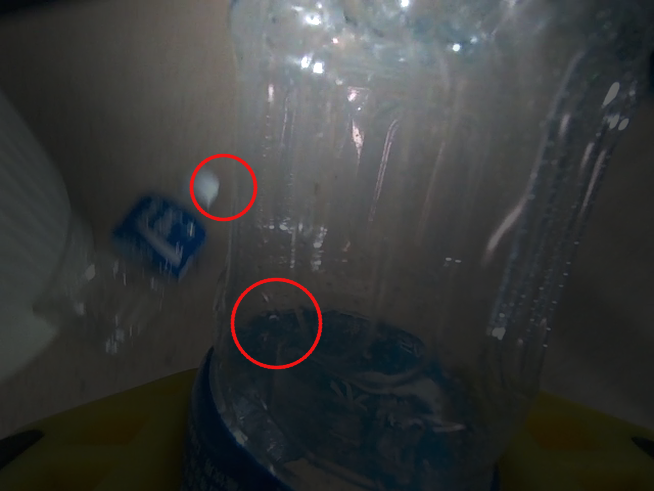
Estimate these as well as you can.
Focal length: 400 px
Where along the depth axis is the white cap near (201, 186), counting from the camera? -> roughly 33.2 cm
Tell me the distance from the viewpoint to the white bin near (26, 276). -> roughly 25.0 cm
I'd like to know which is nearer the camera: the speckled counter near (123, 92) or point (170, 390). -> point (170, 390)
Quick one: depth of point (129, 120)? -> roughly 40.1 cm
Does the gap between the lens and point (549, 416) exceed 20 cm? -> no
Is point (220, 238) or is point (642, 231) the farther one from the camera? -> point (642, 231)
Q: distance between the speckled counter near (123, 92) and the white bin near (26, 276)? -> roughly 24.4 cm
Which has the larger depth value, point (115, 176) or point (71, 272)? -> point (115, 176)
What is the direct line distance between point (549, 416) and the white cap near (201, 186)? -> roughly 31.0 cm
